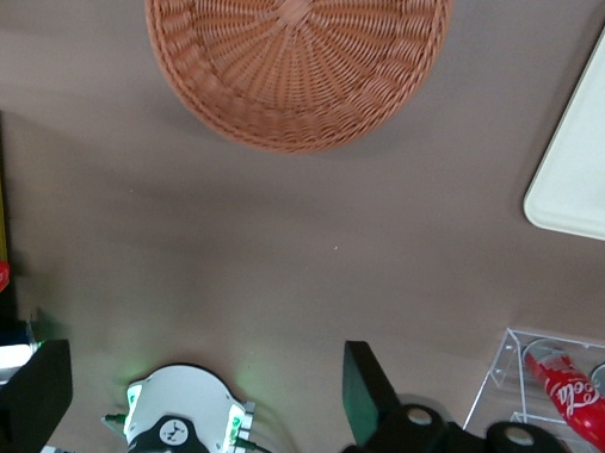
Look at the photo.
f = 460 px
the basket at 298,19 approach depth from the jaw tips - 14.2 in
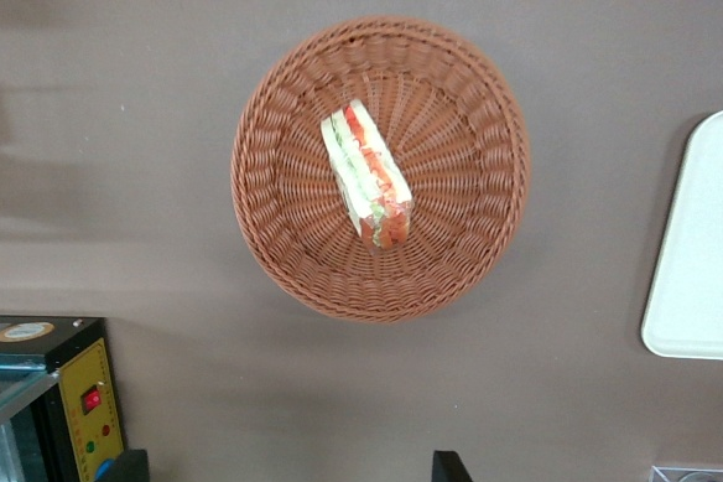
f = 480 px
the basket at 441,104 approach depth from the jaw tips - 14.1 in
